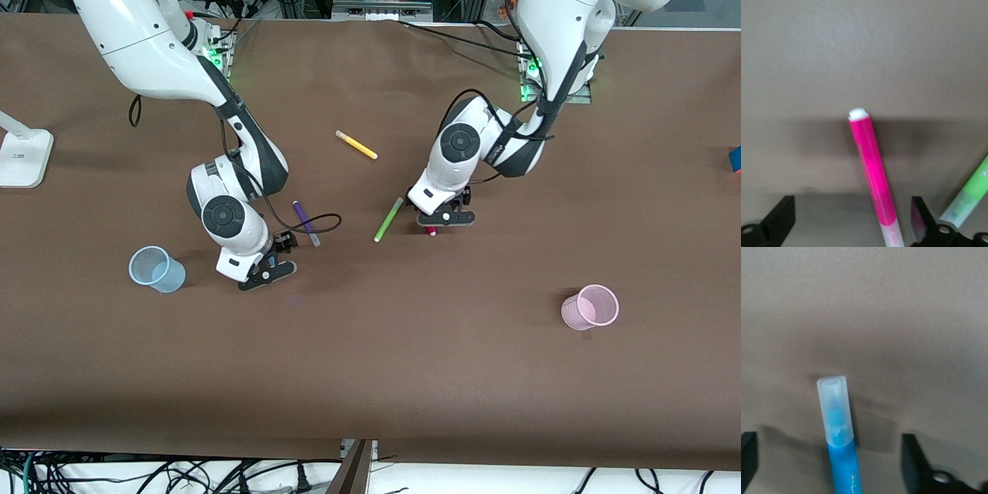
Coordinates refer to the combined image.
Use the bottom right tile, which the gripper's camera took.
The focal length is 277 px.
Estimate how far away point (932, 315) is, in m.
0.143
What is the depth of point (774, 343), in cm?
14.9
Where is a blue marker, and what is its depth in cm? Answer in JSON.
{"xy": [840, 452], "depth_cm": 15.1}
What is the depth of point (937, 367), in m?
0.149
